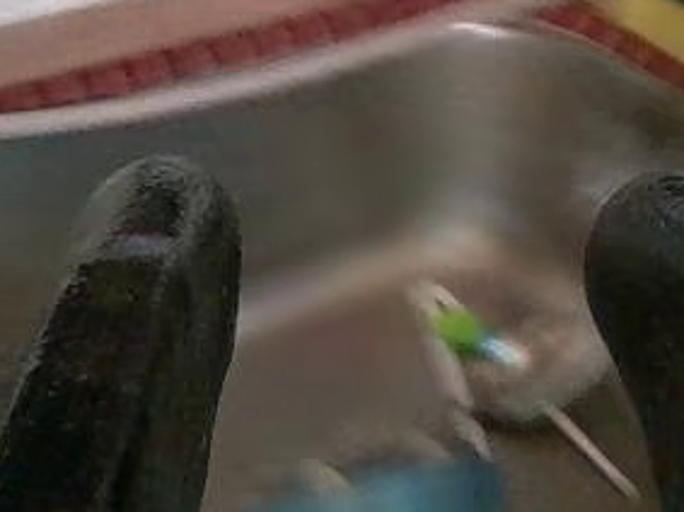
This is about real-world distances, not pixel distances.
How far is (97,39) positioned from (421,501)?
25.3 cm

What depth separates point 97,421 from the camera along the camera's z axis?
64mm

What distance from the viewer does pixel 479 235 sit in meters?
0.50

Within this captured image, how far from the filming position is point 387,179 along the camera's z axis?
1.563 ft

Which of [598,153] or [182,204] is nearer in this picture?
[182,204]

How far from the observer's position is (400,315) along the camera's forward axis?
0.49 m

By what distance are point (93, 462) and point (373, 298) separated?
438 mm

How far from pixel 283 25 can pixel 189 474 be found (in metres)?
0.37

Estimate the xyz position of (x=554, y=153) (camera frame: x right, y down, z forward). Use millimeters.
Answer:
(100, -49, 455)

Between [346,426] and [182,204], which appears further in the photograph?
[346,426]

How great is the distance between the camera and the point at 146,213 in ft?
0.29

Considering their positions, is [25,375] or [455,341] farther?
[455,341]

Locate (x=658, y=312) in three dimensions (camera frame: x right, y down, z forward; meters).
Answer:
(0.030, 0.005, 0.092)

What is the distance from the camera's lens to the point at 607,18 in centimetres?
41.4

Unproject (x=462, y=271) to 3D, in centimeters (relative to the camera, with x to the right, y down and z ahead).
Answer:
(6.2, 0.7, 50.2)

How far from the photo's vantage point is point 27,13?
437 mm

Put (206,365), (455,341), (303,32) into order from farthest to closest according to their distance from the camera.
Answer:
1. (455,341)
2. (303,32)
3. (206,365)

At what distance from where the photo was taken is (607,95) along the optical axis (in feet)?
1.38

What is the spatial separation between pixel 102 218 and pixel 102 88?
321mm

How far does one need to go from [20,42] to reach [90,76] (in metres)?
0.05

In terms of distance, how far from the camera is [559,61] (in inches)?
17.16

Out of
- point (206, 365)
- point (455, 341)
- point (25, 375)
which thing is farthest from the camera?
point (455, 341)

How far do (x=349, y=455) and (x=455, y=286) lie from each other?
11.1 cm
